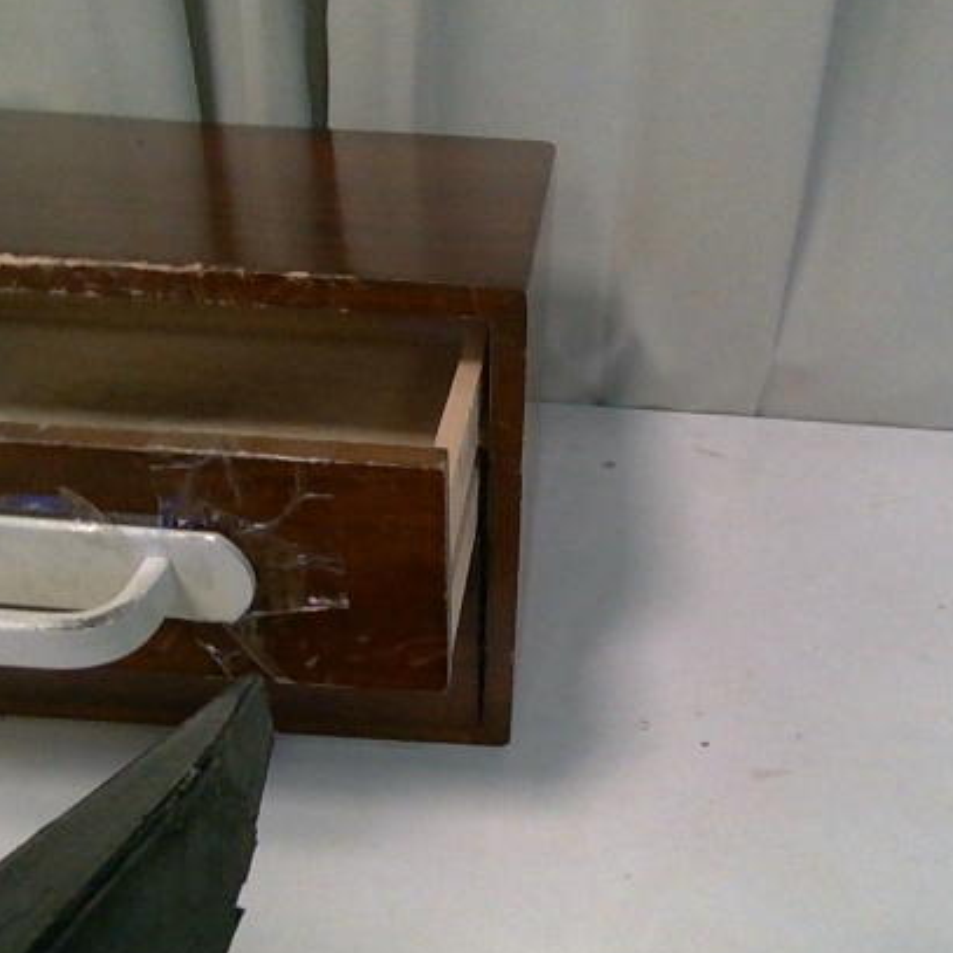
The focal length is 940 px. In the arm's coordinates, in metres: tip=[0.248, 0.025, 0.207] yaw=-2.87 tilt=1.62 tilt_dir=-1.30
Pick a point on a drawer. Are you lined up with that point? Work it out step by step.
Drawer: at (352, 560)
Going straight down, the gripper lands: below the picture
Offset right in the picture ≈ -0.061 m
Offset up in the picture ≈ 0.135 m
Picture right, in the arm's axes = (cos(yaw), sin(yaw)) = (cos(-2.87), sin(-2.87)) = (-0.963, -0.268)
Picture up, in the arm's axes = (-sin(yaw), cos(yaw)) = (0.268, -0.963)
Move = offset right * picture right + offset up * picture up = -0.061 * (-0.963, -0.268) + 0.135 * (0.268, -0.963) = (0.095, -0.114) m
New position = tip + move = (0.248, 0.025) + (0.095, -0.114) = (0.343, -0.089) m
Distance to move = sqrt(0.095^2 + (-0.114)^2) = 0.148 m
Lined up (within 0.02 m)? 0.148 >= 0.02, so no
